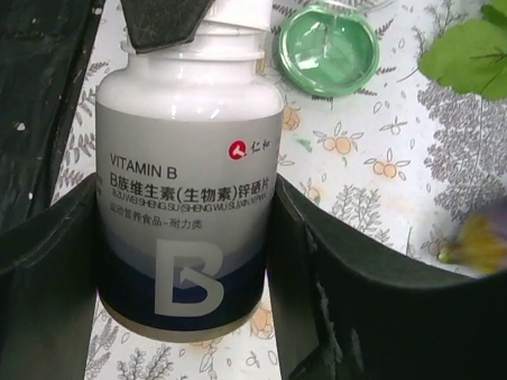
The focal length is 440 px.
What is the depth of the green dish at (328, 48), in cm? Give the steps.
Physical size: about 7.4 cm
Edges: (277, 49), (378, 49)
Size in the image = 378 - 277 = 101 px
Depth = focal length * physical size / size in the image = 440 * 7.4 / 101 = 32.2 cm
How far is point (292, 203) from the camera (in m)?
0.113
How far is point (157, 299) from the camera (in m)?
0.109
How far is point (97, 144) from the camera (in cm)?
11.2
